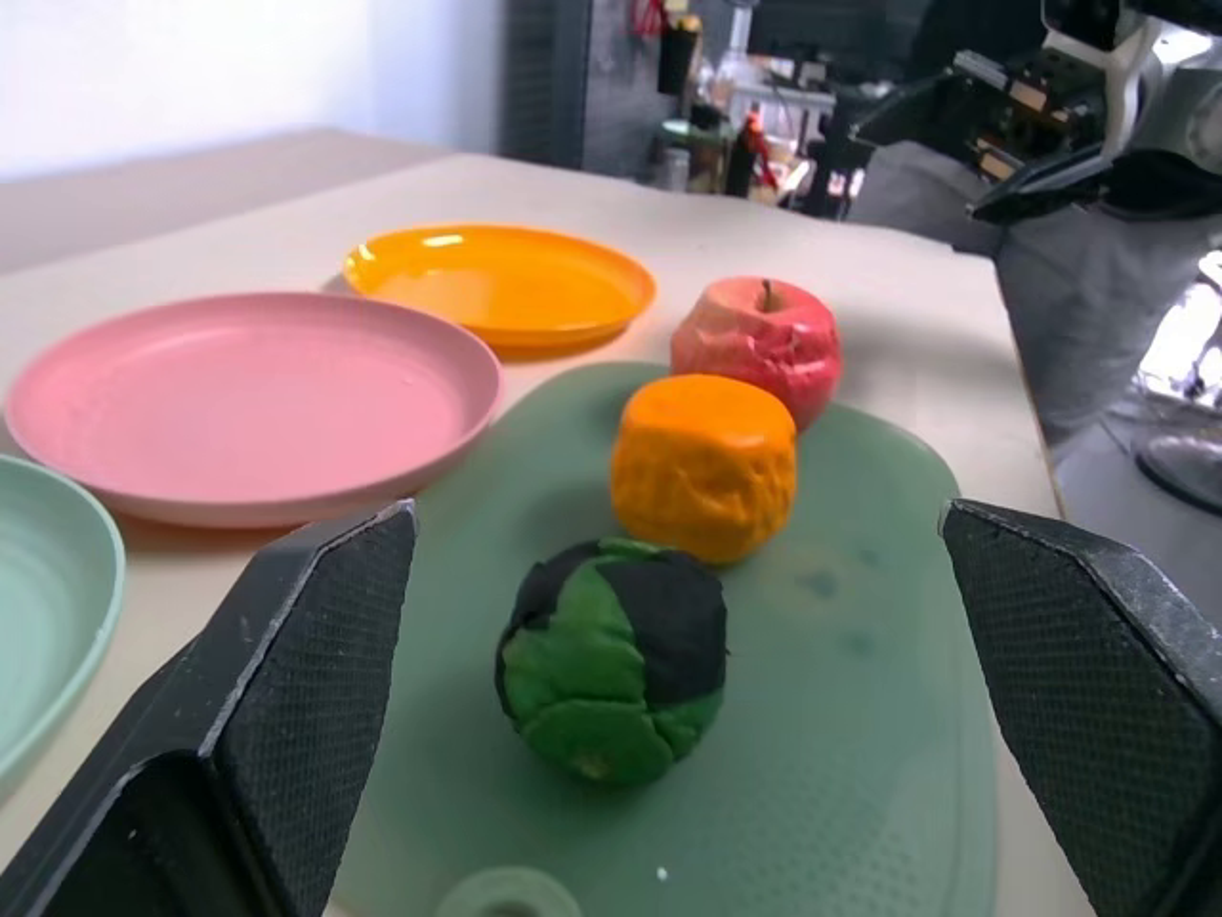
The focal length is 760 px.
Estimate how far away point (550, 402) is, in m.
0.369
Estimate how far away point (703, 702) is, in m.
0.175
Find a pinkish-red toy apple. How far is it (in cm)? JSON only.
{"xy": [760, 333], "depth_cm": 31.4}
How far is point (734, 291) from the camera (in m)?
0.334
